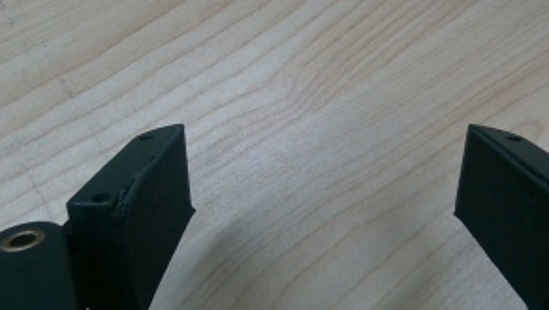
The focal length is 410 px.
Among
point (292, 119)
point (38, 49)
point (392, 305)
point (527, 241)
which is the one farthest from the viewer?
point (38, 49)

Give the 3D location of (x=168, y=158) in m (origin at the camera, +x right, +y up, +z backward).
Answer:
(-0.022, -0.001, -0.087)

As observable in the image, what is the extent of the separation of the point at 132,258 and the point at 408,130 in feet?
0.297

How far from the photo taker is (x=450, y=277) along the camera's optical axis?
0.347ft

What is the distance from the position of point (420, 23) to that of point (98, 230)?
0.425ft

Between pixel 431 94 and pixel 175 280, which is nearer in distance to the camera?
pixel 175 280

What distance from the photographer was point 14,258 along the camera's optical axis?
63 millimetres

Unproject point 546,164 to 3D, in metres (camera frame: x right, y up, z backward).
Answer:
(0.050, -0.002, -0.072)

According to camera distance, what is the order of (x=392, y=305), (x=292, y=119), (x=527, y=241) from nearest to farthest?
1. (x=527, y=241)
2. (x=392, y=305)
3. (x=292, y=119)

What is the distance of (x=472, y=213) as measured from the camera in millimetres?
96

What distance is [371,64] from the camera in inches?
5.49

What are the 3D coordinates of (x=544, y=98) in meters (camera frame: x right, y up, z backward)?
(0.089, 0.019, -0.129)

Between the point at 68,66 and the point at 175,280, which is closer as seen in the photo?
the point at 175,280

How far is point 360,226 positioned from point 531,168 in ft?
0.168

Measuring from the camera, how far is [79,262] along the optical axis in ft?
0.225

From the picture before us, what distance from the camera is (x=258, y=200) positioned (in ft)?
0.391

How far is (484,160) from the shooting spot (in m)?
0.082

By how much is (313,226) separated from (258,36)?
0.242ft

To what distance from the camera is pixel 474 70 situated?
13.6cm

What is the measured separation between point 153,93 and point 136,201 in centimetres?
7.5

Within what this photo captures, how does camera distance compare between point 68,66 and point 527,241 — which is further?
point 68,66

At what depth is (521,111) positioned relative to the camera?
127 mm

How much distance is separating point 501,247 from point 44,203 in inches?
4.76
